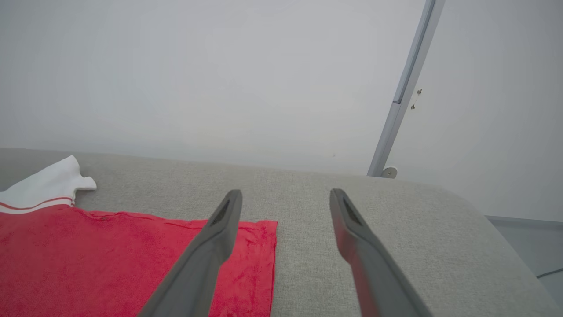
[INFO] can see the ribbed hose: No.
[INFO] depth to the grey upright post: 54 centimetres.
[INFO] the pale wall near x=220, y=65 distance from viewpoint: 47 centimetres.
